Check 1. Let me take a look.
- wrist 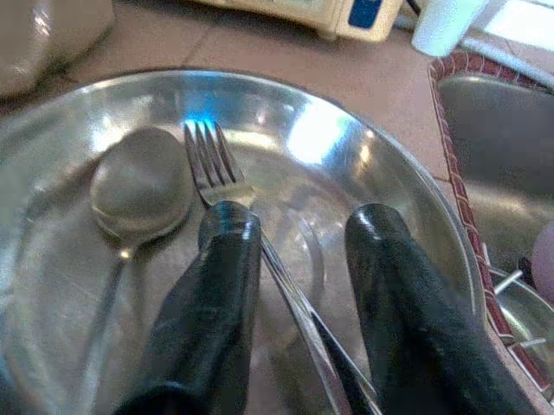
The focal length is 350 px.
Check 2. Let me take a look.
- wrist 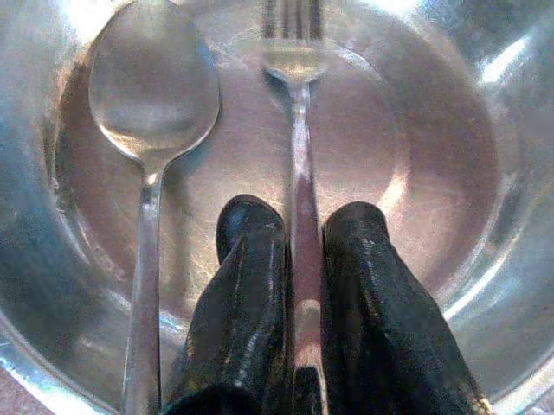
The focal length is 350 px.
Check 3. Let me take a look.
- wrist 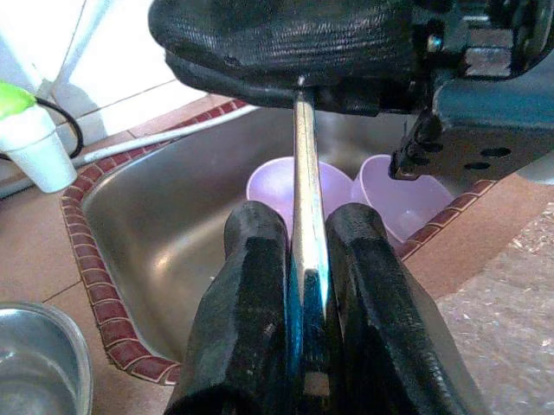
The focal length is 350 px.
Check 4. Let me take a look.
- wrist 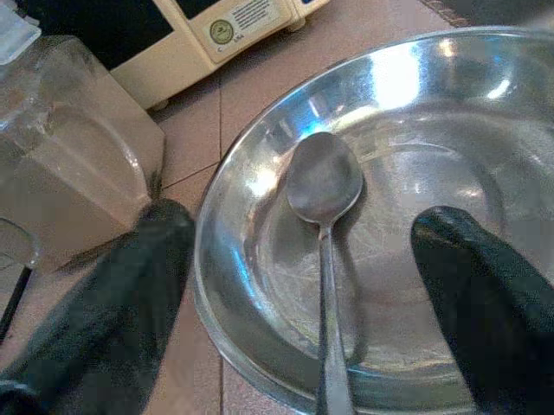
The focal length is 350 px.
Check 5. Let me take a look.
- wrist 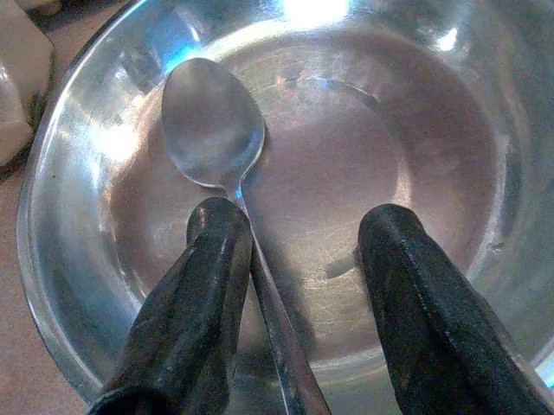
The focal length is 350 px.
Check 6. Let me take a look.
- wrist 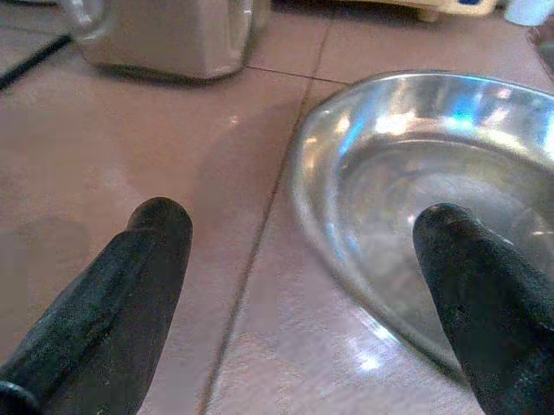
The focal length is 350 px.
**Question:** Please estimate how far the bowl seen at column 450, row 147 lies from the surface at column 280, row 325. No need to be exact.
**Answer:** 146 millimeters

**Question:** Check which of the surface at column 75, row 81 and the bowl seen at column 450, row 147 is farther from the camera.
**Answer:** The surface at column 75, row 81

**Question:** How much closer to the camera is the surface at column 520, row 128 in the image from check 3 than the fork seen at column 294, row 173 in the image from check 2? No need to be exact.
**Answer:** 33 millimeters

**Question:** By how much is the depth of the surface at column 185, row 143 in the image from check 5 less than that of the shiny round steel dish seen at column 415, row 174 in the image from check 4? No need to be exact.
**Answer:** 27 millimeters

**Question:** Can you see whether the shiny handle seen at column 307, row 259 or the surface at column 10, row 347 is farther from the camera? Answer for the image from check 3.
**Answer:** The surface at column 10, row 347

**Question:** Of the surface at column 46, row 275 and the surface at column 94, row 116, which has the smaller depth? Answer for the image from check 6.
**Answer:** The surface at column 46, row 275

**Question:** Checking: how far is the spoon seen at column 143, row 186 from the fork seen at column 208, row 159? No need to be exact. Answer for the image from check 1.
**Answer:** 32 millimeters

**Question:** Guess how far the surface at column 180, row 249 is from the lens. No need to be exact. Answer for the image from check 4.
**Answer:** 88 millimeters

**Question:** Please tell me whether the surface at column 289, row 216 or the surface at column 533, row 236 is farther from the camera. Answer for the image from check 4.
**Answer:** The surface at column 289, row 216

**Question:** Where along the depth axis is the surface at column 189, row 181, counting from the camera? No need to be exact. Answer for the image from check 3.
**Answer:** 457 millimeters

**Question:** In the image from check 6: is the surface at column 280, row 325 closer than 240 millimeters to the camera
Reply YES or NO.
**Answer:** YES

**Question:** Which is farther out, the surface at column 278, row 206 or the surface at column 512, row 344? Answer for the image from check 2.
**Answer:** The surface at column 278, row 206

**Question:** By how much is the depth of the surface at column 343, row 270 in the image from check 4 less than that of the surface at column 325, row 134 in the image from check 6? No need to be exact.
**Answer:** 26 millimeters

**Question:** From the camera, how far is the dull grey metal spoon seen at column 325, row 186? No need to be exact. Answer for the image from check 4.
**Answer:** 168 millimeters

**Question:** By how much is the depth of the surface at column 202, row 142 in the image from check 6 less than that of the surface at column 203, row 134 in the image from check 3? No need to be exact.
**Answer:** 248 millimeters

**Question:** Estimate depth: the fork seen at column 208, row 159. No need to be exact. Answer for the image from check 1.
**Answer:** 155 millimeters

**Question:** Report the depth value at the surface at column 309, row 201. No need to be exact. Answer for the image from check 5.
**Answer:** 126 millimeters

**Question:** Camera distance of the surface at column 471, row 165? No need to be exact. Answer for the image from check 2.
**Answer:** 114 millimeters

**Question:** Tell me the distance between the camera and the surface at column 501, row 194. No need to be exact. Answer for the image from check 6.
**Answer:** 183 millimeters

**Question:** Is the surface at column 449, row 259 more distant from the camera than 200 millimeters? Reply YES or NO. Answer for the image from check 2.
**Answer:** NO

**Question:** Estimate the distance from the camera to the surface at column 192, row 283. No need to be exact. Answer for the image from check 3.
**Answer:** 416 millimeters

